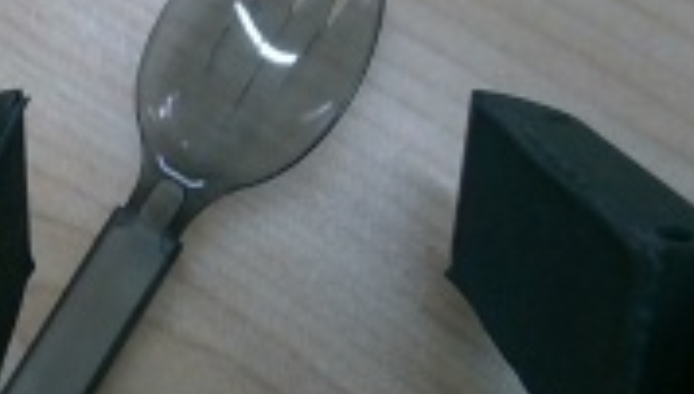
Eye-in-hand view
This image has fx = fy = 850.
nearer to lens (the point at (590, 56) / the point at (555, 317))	The point at (555, 317)
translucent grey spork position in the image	(247, 64)
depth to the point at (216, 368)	5 inches
